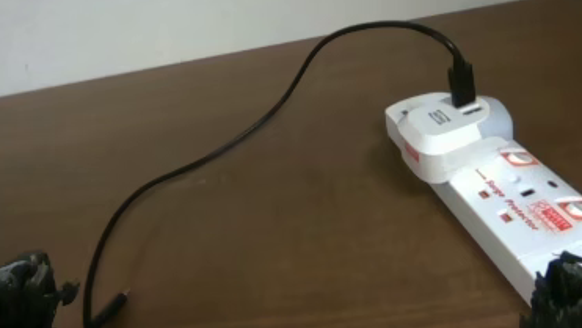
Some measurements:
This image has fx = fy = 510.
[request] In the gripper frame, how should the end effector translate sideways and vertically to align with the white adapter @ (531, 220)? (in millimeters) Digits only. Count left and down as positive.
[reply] [-128, 112]
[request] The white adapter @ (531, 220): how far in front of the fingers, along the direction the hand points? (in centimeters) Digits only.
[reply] 15.9
